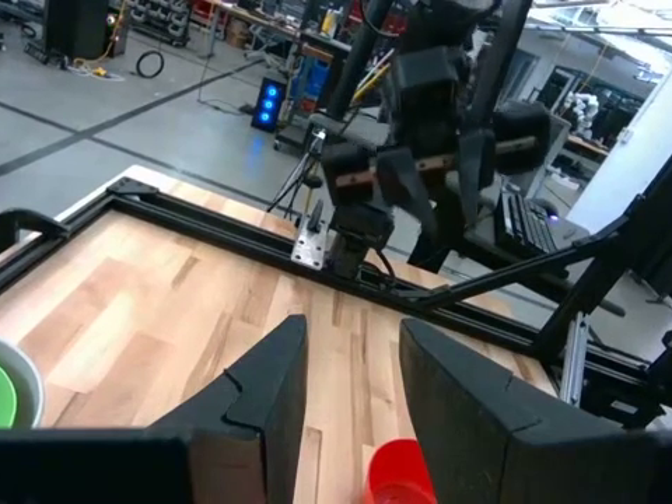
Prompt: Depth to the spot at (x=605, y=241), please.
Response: The spot at (x=605, y=241) sits about 25.8 inches away.

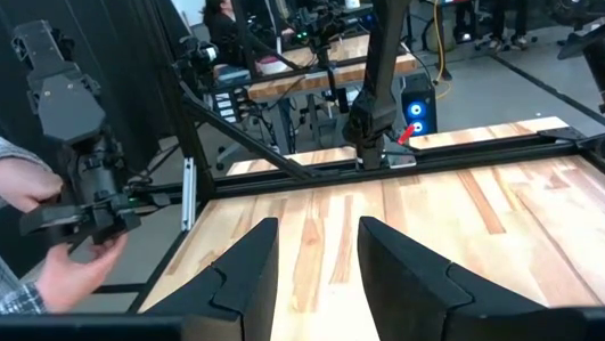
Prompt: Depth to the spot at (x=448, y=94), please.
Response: The spot at (x=448, y=94) sits about 154.5 inches away.

